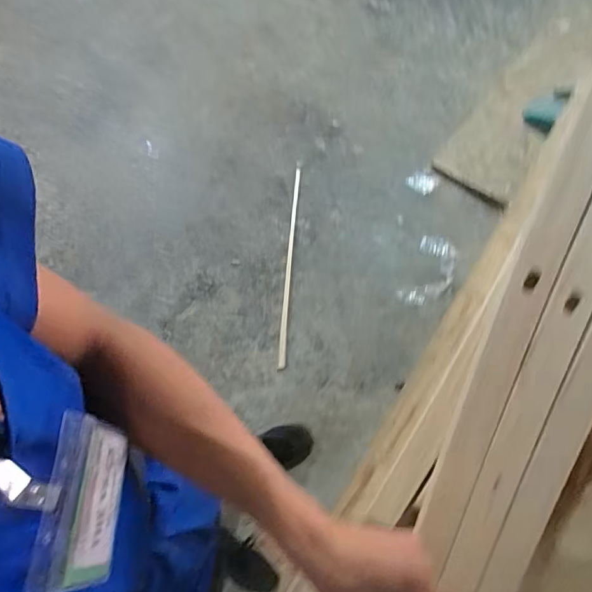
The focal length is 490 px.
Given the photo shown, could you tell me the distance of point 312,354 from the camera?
1.398 meters

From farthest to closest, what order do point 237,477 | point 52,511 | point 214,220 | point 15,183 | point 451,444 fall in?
1. point 214,220
2. point 451,444
3. point 237,477
4. point 15,183
5. point 52,511

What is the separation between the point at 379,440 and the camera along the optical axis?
496 millimetres

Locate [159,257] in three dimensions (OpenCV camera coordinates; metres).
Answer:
(-0.435, -0.115, 1.592)

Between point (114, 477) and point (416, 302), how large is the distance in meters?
1.205

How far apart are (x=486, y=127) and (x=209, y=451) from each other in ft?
5.266

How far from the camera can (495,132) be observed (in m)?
1.613

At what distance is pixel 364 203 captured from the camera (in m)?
1.564

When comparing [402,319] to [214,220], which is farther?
[214,220]

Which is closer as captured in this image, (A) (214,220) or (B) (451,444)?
(B) (451,444)

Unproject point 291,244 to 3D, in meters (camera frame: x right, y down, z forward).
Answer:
(-0.014, -0.151, 1.553)

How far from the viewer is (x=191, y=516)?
0.437 m

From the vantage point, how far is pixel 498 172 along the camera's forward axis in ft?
5.019

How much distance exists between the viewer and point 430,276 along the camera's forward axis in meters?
1.443

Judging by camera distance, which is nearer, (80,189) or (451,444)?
(451,444)

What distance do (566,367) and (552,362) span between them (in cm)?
1.2

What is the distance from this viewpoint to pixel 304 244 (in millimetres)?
1531

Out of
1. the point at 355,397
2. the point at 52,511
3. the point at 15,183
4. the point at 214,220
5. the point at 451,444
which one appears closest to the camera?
the point at 52,511

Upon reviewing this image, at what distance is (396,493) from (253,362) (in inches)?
37.77

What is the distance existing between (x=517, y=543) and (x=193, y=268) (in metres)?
1.316

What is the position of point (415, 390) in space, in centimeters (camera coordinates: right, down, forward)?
(12.6, 10.1, 50.7)

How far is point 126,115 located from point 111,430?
1.887 metres

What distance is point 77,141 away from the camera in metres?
1.801
